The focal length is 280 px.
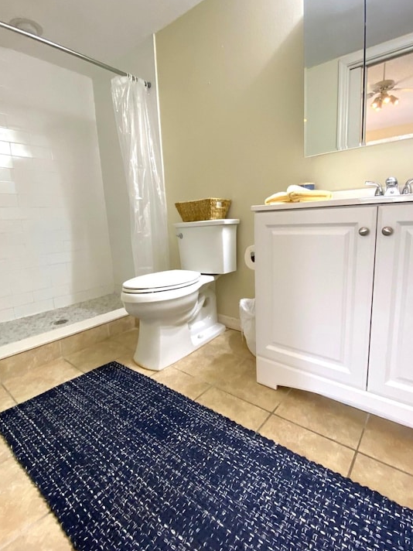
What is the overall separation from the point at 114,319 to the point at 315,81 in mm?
1749

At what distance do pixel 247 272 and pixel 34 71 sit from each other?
221cm

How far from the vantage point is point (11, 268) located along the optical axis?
81.8 inches

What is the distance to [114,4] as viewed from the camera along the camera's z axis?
1591mm

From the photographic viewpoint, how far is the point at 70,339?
63.8 inches

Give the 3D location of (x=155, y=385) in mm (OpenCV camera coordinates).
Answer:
(-234, 498, 1287)

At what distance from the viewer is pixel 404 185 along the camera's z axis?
3.63 feet

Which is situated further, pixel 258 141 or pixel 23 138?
pixel 23 138

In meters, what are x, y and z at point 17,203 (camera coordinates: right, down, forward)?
(-1.41, -0.54, 2.08)

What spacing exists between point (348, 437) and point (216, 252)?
3.37 ft

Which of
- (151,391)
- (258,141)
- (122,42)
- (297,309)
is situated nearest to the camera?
(297,309)

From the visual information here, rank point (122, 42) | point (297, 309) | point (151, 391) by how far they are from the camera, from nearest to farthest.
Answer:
point (297, 309)
point (151, 391)
point (122, 42)

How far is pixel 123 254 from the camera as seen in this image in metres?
2.53

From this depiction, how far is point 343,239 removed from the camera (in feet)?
2.97

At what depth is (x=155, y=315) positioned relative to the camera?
52.2 inches

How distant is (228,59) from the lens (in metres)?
1.54

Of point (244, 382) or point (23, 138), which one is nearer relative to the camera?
point (244, 382)

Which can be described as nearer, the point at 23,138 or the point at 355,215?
the point at 355,215

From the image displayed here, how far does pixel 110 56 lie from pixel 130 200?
1214mm

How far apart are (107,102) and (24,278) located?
5.23 feet

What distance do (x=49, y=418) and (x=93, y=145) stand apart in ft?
7.24

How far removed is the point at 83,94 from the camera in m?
2.33

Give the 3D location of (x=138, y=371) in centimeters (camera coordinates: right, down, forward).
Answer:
(-35, 48, 142)
